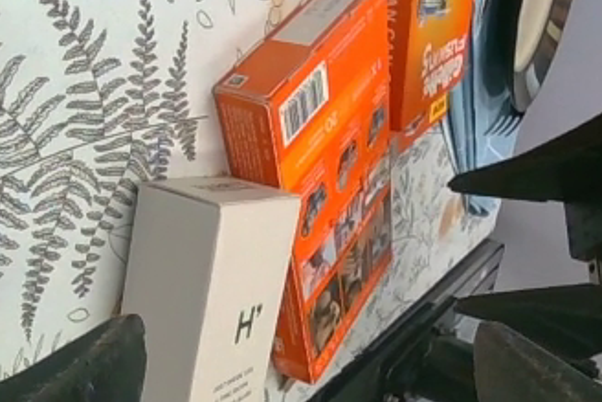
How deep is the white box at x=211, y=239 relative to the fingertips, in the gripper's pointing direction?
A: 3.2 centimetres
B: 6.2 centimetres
B
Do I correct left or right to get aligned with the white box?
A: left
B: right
A
